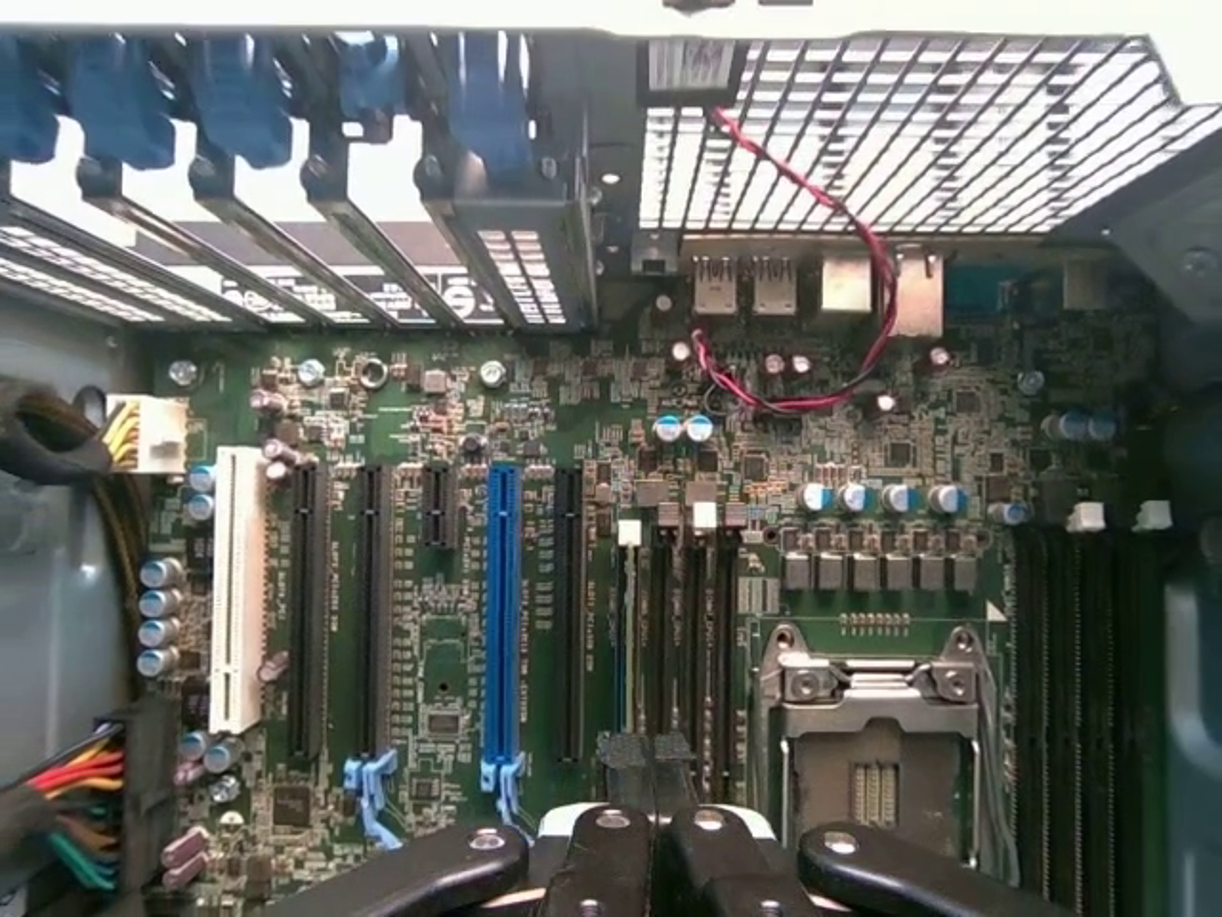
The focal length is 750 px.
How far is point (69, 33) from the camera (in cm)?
9.5
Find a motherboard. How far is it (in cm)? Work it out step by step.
Location: (506, 553)
Endpoints: (149, 616), (1015, 571)
Span in the image = √((1015 - 149)² + (616 - 571)²) = 867 px
True span ≈ 27.3 cm
Depth = focal length · true span / span in the image = 750 · 27.3 / 867 = 23.6 cm
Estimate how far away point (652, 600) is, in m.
0.238
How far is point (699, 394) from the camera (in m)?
0.242
